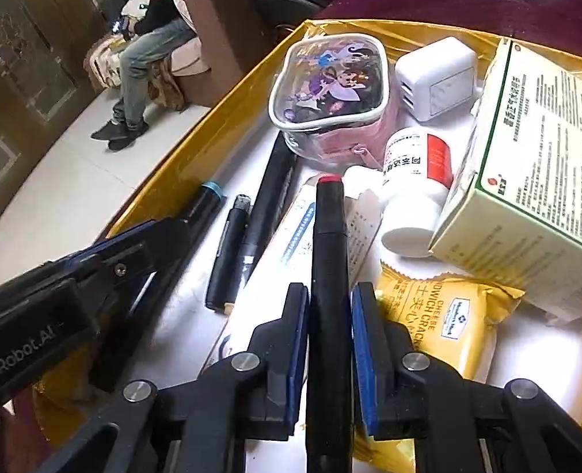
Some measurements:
(1) The point at x=225, y=90 and the point at x=223, y=39: which of them is farther from the lens? Reply in plain English.
Solution: The point at x=225, y=90, it's more distant.
(2) How much is the distance from the point at x=225, y=90 to the point at x=66, y=25? Roughly is fine. Reply in plain English.
Solution: It's about 183 cm.
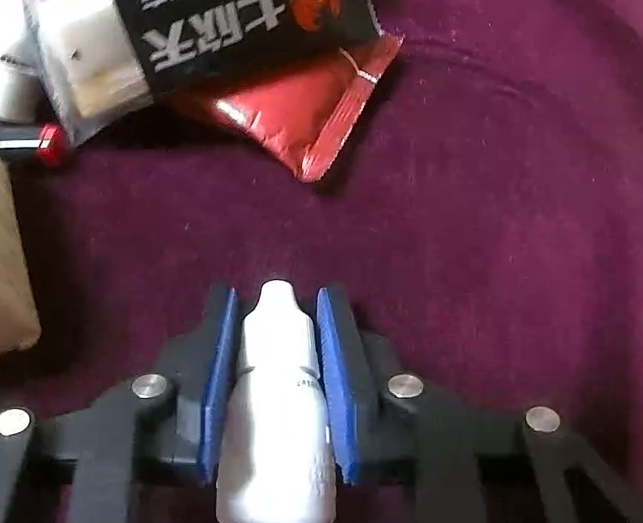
(3) The point at x=517, y=196 and the point at x=514, y=70: which of them is farther from the lens? Reply in plain English.
Solution: The point at x=514, y=70, it's more distant.
(4) How much is the distance from the point at x=584, y=253 to the point at x=427, y=440? Roughly is fine. Reply in plain English.
Solution: It's about 11 cm.
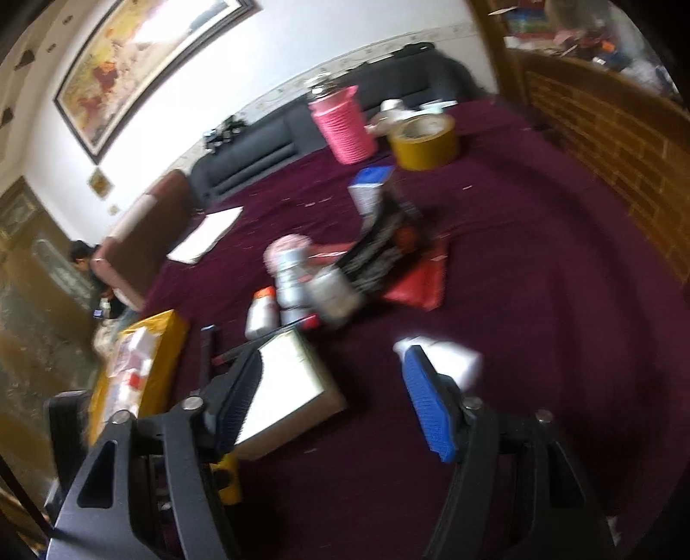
(5) The point at x=505, y=214 and the point at x=318, y=131: which of them is farther from the lens? Reply in plain English.
Solution: The point at x=318, y=131, it's more distant.
(6) How much is the distance from the point at x=337, y=361 to the point at x=314, y=306? Roughly is fine. Reply in plain English.
Solution: It's about 5 cm.
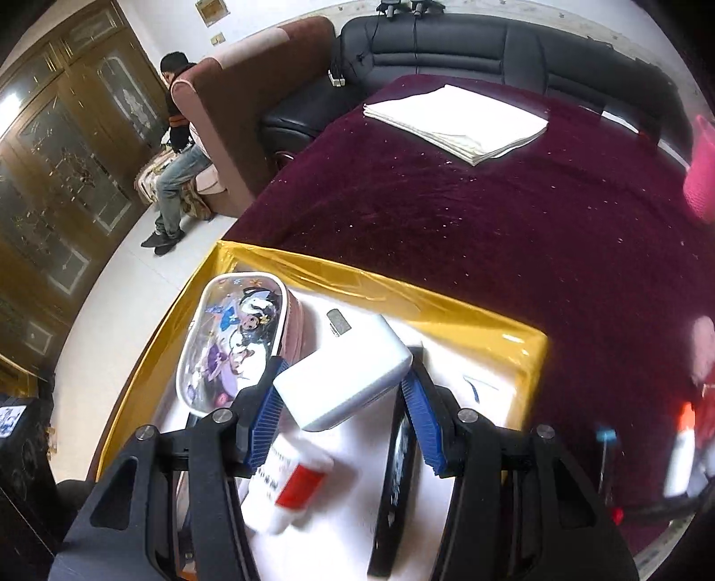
(7) The point at x=299, y=390 and the point at x=288, y=190: which of them is farther from the lens? Reply in plain English.
Solution: The point at x=288, y=190, it's more distant.
(8) How much is the distance from the point at x=563, y=204 to the point at x=229, y=271? Roughly is fine. Reply in plain English.
Solution: It's about 29 cm.
